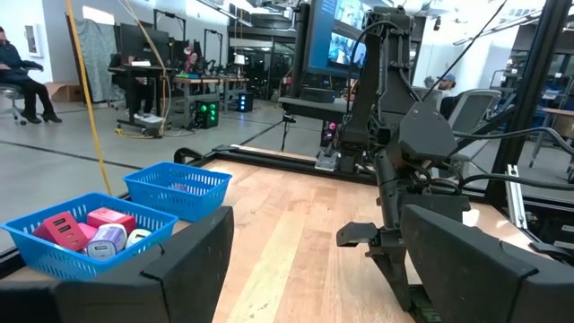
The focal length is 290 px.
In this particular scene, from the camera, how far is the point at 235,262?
1.275 feet

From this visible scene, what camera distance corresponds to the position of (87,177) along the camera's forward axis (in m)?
2.500

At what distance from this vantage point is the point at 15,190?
2.152m

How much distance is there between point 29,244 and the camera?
1.001 ft

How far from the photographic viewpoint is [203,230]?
0.084 metres

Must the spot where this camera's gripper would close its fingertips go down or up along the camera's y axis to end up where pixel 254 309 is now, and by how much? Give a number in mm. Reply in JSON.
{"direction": "down", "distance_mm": 138}

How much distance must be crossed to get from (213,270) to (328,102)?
1.248 meters

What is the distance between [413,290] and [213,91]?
472.4 cm

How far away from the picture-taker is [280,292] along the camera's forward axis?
1.122 ft

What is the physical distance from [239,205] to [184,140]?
3409mm

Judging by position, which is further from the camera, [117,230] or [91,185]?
[91,185]

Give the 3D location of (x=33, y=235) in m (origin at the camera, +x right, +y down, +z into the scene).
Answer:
(-0.283, 0.078, 0.317)

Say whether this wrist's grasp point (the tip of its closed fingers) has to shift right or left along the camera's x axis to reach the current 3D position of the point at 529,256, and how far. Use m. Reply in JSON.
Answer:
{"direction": "right", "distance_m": 0.045}

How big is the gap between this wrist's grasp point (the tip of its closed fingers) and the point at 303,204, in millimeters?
485

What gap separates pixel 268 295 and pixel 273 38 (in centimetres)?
489.3

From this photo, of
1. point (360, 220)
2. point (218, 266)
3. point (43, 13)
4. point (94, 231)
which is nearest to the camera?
point (218, 266)

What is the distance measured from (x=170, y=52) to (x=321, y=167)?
3.922m

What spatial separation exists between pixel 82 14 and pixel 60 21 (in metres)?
0.693

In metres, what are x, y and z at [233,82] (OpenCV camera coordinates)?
(-0.946, -1.384, 4.916)

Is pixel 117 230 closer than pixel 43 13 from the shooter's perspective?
Yes

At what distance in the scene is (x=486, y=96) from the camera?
1627mm

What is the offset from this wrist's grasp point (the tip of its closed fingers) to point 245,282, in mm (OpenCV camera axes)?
(-64, 124, 245)

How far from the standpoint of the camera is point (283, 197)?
0.610m

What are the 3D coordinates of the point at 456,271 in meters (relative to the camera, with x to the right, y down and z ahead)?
(0.044, 0.028, 0.076)

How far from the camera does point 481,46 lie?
367.3cm

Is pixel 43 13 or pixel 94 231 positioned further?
pixel 43 13

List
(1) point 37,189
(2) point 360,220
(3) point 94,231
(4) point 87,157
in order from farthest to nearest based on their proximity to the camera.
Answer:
1. (4) point 87,157
2. (1) point 37,189
3. (2) point 360,220
4. (3) point 94,231
